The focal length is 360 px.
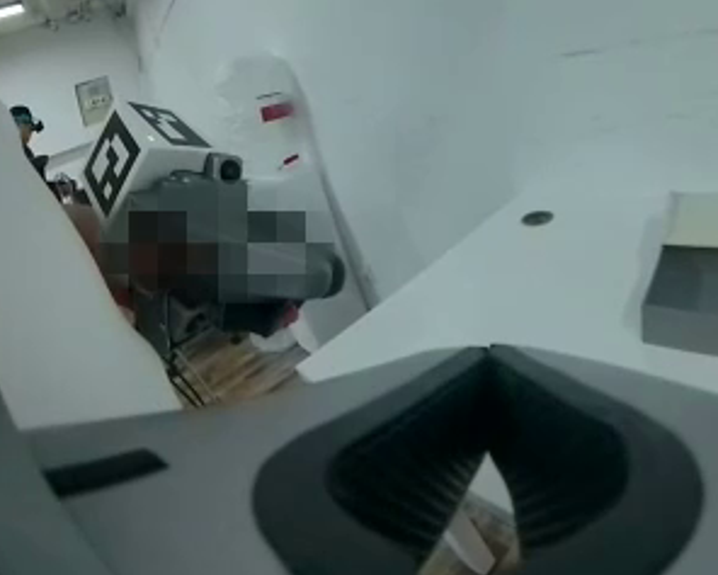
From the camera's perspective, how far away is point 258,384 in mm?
1645

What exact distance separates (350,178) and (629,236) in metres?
0.93

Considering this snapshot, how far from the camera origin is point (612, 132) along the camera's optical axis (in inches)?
18.95

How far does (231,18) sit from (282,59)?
508mm

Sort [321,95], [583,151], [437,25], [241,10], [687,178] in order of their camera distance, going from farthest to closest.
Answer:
1. [241,10]
2. [321,95]
3. [437,25]
4. [583,151]
5. [687,178]

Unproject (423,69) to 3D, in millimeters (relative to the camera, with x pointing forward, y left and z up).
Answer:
(736, -124, 493)

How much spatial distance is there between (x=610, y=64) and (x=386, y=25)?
562 mm

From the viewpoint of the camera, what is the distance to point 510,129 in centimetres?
64.5

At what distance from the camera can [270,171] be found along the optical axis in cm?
131.4

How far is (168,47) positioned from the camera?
8.020ft

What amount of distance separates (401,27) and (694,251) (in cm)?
77.3

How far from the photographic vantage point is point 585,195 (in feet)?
1.95

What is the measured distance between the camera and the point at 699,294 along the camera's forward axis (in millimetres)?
303

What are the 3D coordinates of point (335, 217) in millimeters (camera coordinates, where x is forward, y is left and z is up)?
(1407, 91, 258)

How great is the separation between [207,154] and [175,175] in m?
0.03

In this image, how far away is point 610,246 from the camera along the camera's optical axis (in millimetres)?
460

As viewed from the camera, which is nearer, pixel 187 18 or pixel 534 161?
pixel 534 161

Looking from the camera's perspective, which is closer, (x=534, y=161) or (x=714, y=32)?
(x=714, y=32)

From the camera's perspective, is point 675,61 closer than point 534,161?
Yes

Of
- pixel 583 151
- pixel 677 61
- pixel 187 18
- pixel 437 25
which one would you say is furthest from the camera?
pixel 187 18

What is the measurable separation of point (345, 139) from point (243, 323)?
98.3cm

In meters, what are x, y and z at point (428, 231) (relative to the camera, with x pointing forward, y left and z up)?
(1.043, -0.193, 0.155)

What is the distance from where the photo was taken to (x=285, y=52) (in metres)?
1.17
